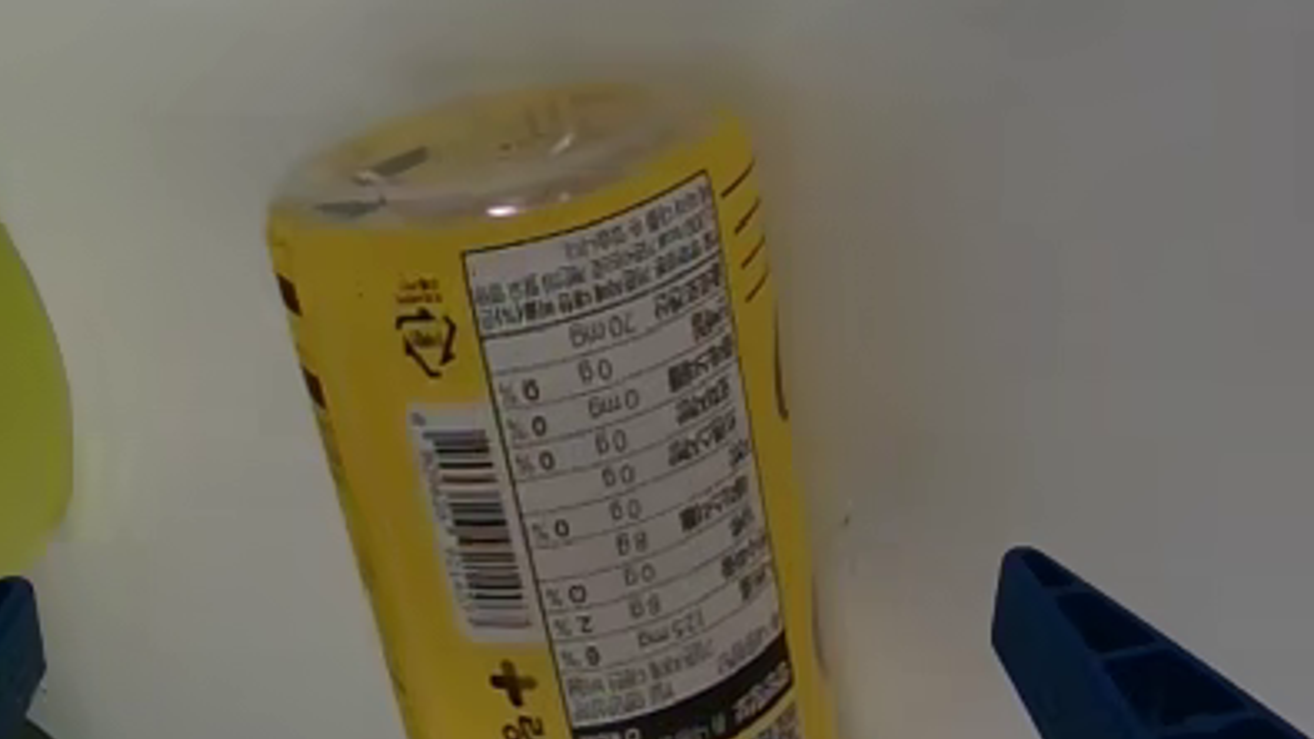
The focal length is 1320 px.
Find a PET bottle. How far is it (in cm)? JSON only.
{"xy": [600, 620], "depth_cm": 15.7}
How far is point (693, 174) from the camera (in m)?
0.150
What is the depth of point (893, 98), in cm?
17.2
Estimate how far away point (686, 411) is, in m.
0.154
